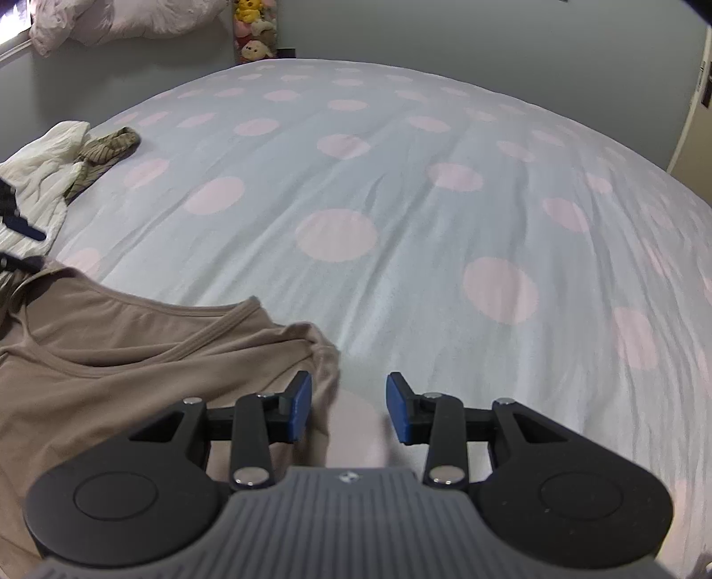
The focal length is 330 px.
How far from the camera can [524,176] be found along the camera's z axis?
0.379 metres

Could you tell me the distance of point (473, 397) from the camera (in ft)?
0.623

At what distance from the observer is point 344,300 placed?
233mm

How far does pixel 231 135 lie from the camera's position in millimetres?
416

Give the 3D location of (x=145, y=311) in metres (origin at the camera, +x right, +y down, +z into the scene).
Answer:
(-0.153, 0.007, 0.214)

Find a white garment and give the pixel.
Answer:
(40,178)

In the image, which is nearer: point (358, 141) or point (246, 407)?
point (246, 407)

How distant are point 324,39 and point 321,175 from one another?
5.303ft

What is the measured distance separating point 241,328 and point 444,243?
0.181 m

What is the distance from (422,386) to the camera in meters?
0.193

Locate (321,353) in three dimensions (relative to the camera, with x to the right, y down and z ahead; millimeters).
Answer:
(-17, 28, 182)

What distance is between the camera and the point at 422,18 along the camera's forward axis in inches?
42.76

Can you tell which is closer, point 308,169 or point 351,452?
point 351,452

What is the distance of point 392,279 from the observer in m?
0.248

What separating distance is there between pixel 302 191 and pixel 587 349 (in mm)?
297

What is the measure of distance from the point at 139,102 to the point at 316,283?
164.9 cm

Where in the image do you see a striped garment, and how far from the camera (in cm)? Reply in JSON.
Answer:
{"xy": [107, 147], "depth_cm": 37.0}

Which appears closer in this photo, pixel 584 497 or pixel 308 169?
pixel 584 497

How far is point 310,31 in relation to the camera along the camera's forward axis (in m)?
1.351
